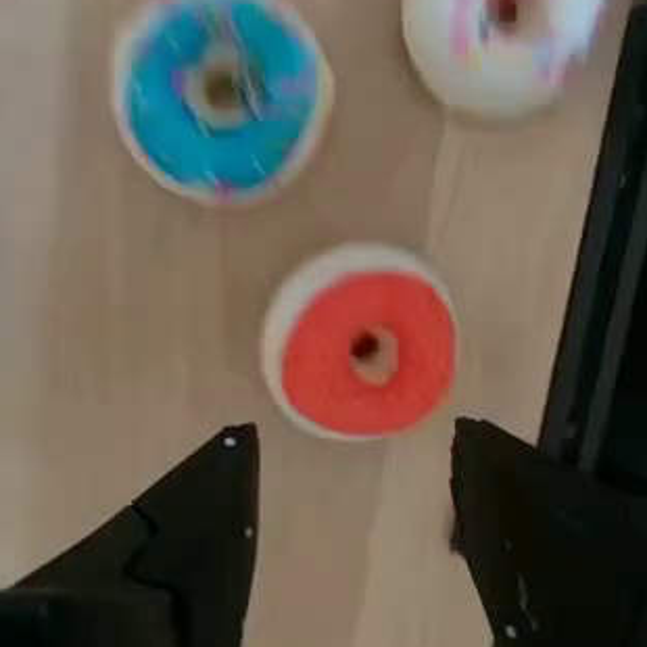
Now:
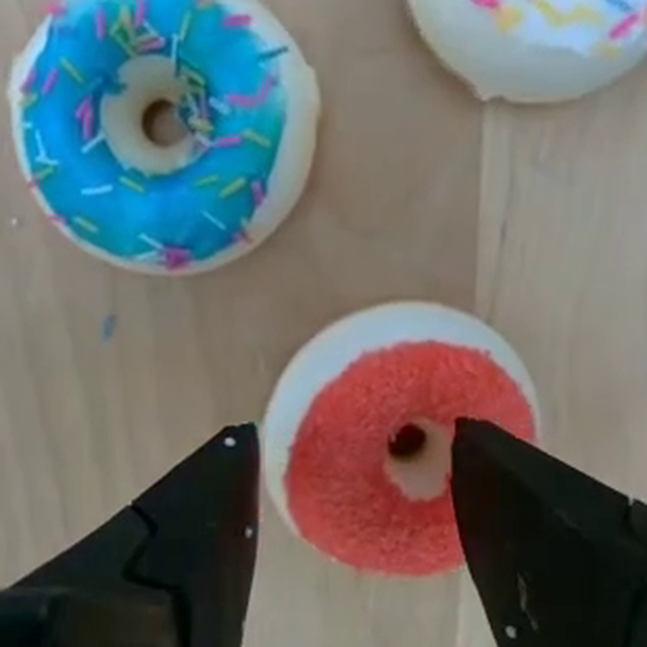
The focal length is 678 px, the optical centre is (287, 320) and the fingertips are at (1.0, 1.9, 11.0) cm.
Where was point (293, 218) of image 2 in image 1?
[305, 174]
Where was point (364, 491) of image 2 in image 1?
[333, 374]
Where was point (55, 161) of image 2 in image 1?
[149, 110]
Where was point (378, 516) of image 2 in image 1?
[341, 392]
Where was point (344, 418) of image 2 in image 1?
[324, 320]
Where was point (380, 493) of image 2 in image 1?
[345, 376]
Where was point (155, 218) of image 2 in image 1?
[216, 158]
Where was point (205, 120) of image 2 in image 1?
[259, 96]
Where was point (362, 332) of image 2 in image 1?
[344, 261]
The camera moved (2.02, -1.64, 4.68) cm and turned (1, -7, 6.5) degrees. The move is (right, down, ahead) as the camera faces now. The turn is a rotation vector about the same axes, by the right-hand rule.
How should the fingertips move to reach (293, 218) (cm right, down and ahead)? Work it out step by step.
Match in image 1: (305, 174)
Lens distortion: small
Corrected for the turn = (305, 174) rotated by (-1, 7, -6.5) degrees = (372, 179)
Disparity in x = 372 - 293 = 79 px
Pixels from centre = 372 - 287 = 85 px
Depth = (focal length * move right - pixels from centre * move ahead) / disparity = (678 * 2.02 - 85 * 4.68) / 79 = (1369.56 - 397.8) / 79 = 971.76 / 79 = 12.3 cm
Right of the camera = (x - centre x) * depth / focal length = (293 - 287) * 12.3 / 678 = 0.1 cm
Down from the camera = (y - centre y) * depth / focal length = (218 - 320) * 12.3 / 678 = -1.9 cm
From the fingertips = (right, down, depth) - fingertips = (0.1, -1.9, 12.3) - (1.0, 1.9, 11.0) = (-0.9, -3.8, 1.3) cm
Between the fingers? no
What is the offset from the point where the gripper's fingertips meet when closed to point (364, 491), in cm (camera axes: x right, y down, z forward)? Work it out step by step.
Match in image 1: (333, 374)
Lens distortion: small
Corrected for the turn = (333, 374) rotated by (-1, 7, -6.5) degrees = (424, 376)
Disparity in y = 376 - 491 = -115 px
Pixels from centre = 376 - 320 = 56 px
Depth = (focal length * move down - pixels from centre * move ahead) / disparity = (678 * (-1.64) - 56 * 4.68) / (-115) = (-1111.92 - 262.08) / (-115) = -1374 / (-115) = 11.9 cm
Right of the camera = (x - centre x) * depth / focal length = (364 - 287) * 11.9 / 678 = 1.4 cm
Down from the camera = (y - centre y) * depth / focal length = (491 - 320) * 11.9 / 678 = 3.0 cm
From the fingertips = (right, down, depth) - fingertips = (1.4, 3.0, 11.9) - (1.0, 1.9, 11.0) = (0.4, 1.1, 0.9) cm
Between the fingers? maybe
